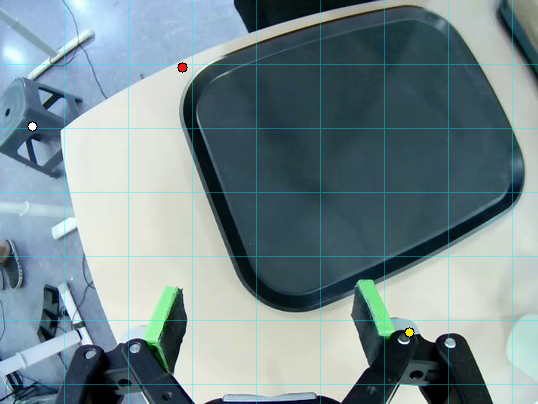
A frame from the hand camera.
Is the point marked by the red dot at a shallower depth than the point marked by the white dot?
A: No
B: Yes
B: Yes

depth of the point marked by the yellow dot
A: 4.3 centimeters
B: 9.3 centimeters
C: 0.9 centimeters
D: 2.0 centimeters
B: 9.3 centimeters

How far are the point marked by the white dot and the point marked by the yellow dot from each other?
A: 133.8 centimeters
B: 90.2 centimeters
A: 133.8 centimeters

